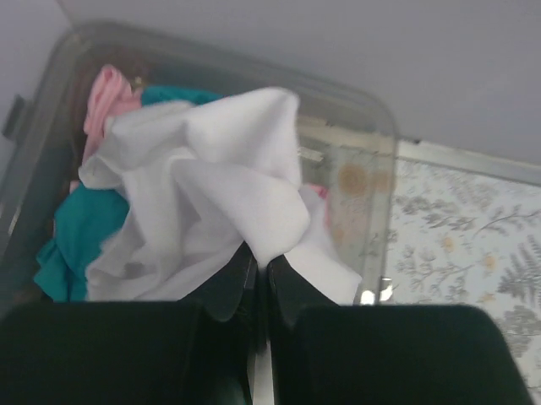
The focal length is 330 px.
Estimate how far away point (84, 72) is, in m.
0.291
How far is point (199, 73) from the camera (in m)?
0.323
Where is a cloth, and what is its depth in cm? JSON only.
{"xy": [89, 215], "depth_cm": 28.3}
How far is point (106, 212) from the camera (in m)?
0.286
